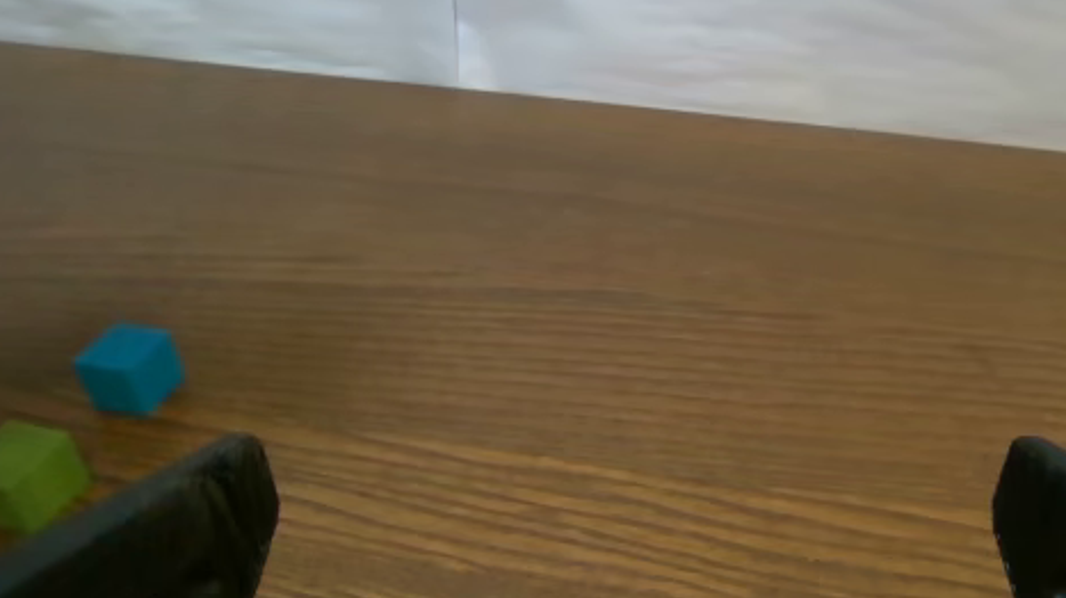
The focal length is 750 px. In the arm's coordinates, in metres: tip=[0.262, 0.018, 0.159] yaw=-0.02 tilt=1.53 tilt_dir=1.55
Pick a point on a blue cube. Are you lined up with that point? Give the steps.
Blue cube: pixel (126, 368)
Spot straight below the gripper: below the image
Offset right in the image ≈ -0.210 m
Offset up in the image ≈ 0.168 m
Image right, in the arm's axes = (cos(yaw), sin(yaw)) = (cos(-0.02), sin(-0.02)) = (1.000, -0.020)
Image up, in the arm's axes = (-sin(yaw), cos(yaw)) = (0.020, 1.000)
Move = offset right × image right + offset up × image up = -0.210 × (1.000, -0.020) + 0.168 × (0.020, 1.000) = (-0.207, 0.172) m
New position = tip + move = (0.262, 0.018) + (-0.207, 0.172) = (0.055, 0.190) m
Distance to move = √((-0.207)² + 0.172²) = 0.269 m
Lined up (within 0.02 m)? 0.269 ≥ 0.02, so no
